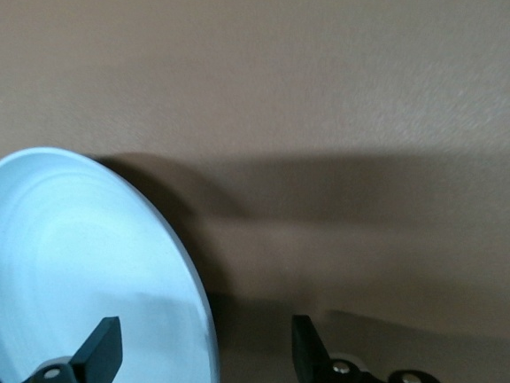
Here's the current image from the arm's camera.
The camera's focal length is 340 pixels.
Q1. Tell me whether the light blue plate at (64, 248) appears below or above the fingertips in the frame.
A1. The light blue plate at (64, 248) appears above the fingertips in the frame.

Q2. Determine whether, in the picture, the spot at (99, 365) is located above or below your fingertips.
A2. The spot at (99, 365) appears below the fingertips in the picture.

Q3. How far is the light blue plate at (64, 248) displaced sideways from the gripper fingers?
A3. Maybe 9.1 cm left.

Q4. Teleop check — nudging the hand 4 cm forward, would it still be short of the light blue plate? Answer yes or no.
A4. yes

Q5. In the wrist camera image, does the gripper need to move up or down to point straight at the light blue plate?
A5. It's up.

